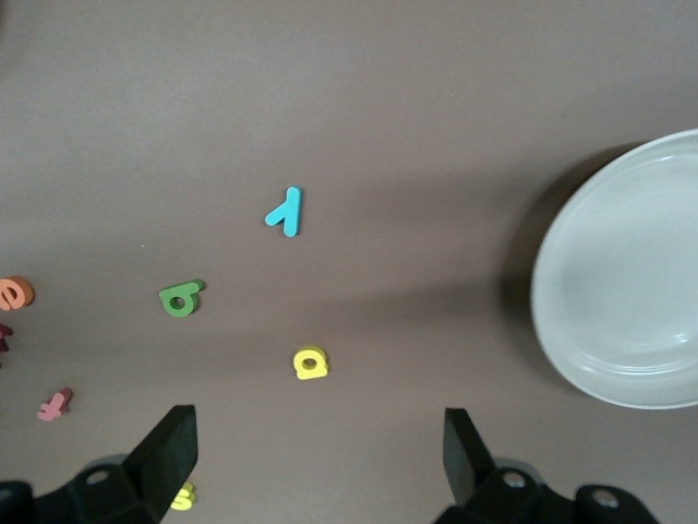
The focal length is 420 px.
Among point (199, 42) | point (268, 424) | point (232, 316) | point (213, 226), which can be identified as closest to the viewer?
point (199, 42)

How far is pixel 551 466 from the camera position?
358mm

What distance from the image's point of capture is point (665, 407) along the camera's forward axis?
30.7 centimetres

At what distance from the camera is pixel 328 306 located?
0.322 metres

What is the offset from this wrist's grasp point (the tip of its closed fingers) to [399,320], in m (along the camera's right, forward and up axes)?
(0.047, 0.159, 0.017)

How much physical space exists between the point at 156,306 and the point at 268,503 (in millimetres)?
207

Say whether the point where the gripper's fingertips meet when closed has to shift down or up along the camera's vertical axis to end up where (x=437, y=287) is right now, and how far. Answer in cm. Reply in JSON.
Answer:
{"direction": "up", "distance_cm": 4.2}

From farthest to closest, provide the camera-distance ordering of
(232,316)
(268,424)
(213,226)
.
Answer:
(268,424) → (232,316) → (213,226)

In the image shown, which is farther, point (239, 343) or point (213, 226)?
point (239, 343)

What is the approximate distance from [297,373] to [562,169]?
0.248 meters

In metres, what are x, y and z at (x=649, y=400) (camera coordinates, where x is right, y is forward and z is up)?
(0.223, 0.313, -0.102)

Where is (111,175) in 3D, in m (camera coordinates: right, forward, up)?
(-0.171, 0.298, 0.063)

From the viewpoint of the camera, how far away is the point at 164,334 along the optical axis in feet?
1.095

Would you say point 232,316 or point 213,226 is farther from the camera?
point 232,316

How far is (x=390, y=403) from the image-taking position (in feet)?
1.132

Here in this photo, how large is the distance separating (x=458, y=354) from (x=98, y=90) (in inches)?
12.58

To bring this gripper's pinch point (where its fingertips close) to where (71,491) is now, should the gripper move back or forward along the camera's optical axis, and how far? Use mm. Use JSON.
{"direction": "back", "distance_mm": 63}

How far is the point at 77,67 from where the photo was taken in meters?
0.279

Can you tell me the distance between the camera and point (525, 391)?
33.7 cm

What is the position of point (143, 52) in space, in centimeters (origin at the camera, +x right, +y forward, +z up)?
(-13.7, 27.5, 13.8)

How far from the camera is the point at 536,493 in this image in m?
0.099

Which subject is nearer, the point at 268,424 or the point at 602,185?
the point at 602,185

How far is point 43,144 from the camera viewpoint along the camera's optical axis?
11.58 inches

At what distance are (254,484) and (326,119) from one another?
31.6cm

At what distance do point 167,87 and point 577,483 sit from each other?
17.73 inches

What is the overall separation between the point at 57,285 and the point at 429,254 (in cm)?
28.6

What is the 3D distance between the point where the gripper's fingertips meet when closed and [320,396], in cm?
18.9
